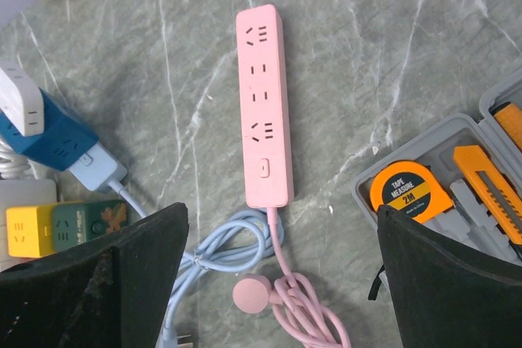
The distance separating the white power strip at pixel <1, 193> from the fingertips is 405 millimeters.
